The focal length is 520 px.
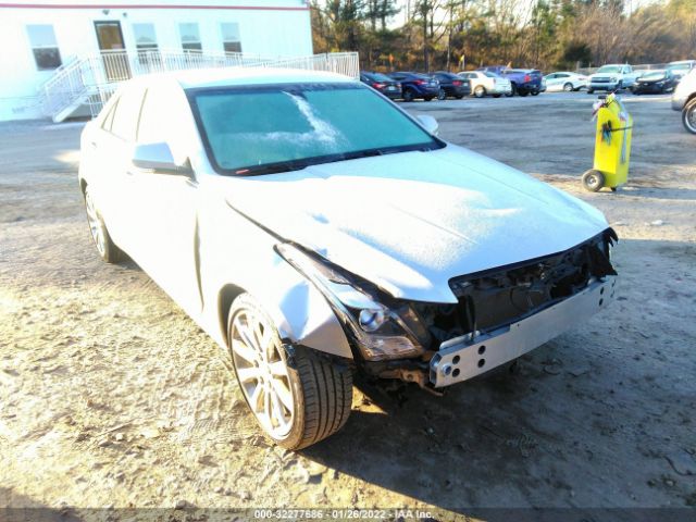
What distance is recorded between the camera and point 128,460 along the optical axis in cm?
253

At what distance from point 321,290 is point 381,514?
98 cm

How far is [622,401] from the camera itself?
9.19 ft

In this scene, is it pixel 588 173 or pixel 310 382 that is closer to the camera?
pixel 310 382

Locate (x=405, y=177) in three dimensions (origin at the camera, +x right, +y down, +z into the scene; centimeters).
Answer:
(32, -47, 293)

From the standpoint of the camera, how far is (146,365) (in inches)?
131

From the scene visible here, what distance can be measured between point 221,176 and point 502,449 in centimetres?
200

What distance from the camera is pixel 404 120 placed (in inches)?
151

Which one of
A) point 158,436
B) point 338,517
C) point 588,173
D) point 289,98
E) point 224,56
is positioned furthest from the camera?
point 224,56

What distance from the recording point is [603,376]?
3018 millimetres

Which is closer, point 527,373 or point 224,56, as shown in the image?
point 527,373

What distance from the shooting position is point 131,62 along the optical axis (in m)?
20.9

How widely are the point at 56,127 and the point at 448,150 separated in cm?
1867

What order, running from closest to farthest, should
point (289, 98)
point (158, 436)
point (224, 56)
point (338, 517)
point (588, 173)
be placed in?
1. point (338, 517)
2. point (158, 436)
3. point (289, 98)
4. point (588, 173)
5. point (224, 56)

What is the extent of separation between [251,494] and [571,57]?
5464cm

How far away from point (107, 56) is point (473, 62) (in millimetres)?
37858

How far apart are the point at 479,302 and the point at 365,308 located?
20.9 inches

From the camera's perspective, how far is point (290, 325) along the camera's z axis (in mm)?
2117

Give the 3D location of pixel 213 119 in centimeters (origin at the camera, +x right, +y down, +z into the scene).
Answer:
(-81, -86, 317)

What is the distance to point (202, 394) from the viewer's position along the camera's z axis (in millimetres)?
3008

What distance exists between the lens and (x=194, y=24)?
23.2 meters

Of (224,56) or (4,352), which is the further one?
(224,56)

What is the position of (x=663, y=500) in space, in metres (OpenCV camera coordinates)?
(1.32, 1.00, 2.19)
